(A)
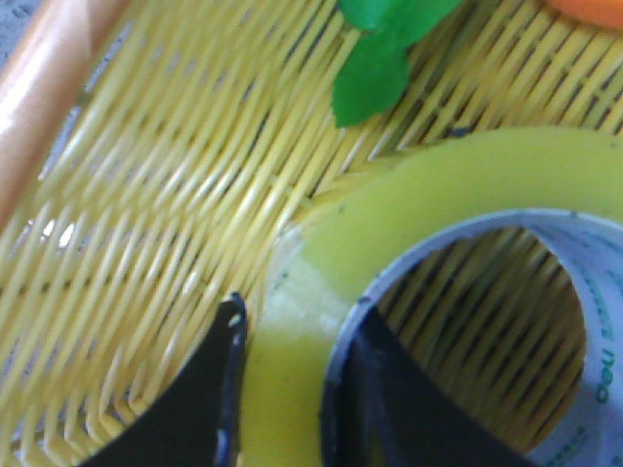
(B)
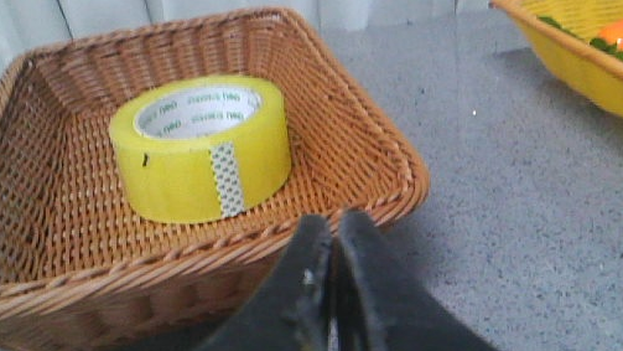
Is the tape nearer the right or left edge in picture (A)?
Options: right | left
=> right
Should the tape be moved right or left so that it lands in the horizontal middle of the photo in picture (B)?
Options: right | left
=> right
